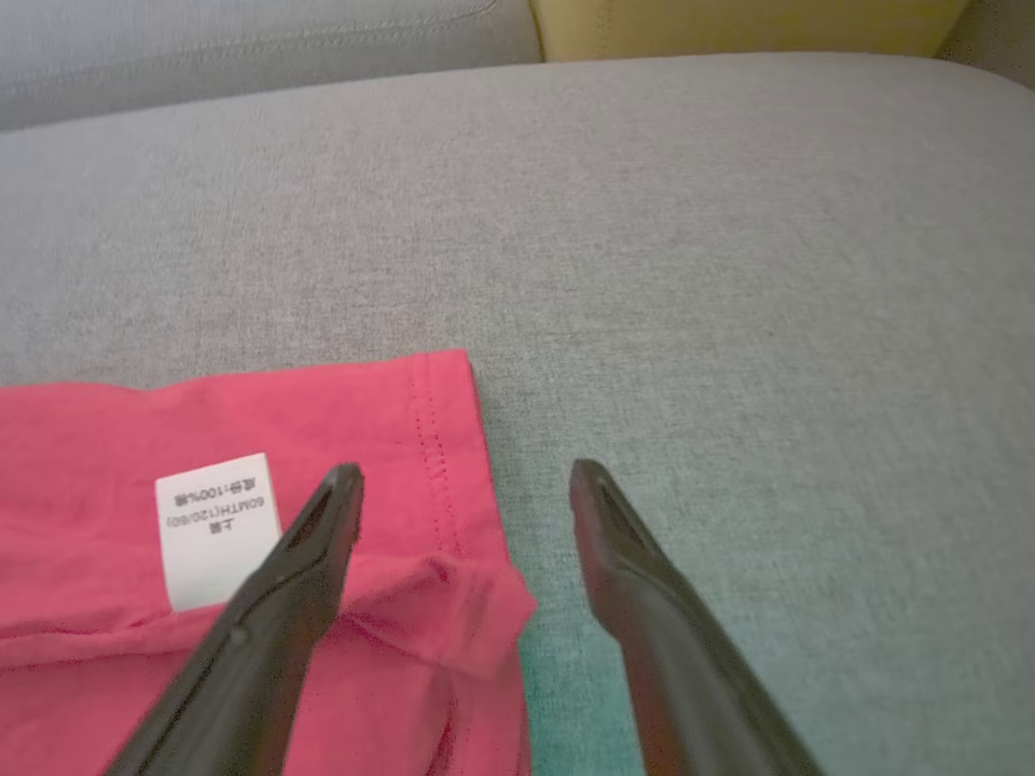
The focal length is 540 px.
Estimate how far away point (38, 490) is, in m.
0.159
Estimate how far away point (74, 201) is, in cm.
25.8
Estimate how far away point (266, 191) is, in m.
0.246
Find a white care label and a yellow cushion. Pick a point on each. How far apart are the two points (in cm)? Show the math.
White care label: pixel (217, 529), depth ≈ 14.8 cm
Yellow cushion: pixel (734, 27), depth ≈ 33.9 cm
Offset in the image plane ≈ 36.7 cm
Depth offset = 33.9 - 14.8 = 19.1 cm
Total distance = √(offset in the image plane² + depth offset²) = √(36.7² + 19.1²) = 41.4 cm
